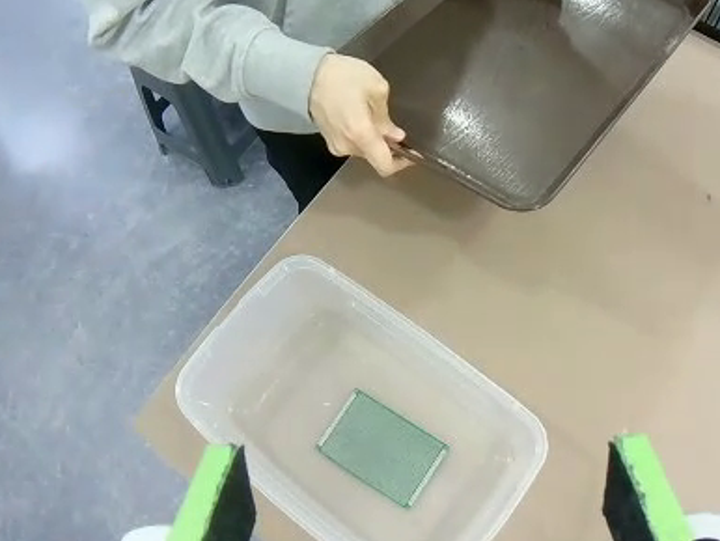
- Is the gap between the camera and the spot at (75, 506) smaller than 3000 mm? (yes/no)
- Yes.
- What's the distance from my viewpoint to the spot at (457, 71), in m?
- I'd say 0.681 m.
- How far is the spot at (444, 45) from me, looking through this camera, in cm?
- 70.2 cm.
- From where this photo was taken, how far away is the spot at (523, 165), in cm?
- It's about 61.1 cm away.
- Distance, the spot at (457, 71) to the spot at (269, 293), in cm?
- Roughly 30.2 cm in a straight line.
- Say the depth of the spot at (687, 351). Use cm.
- The depth is 68.7 cm.
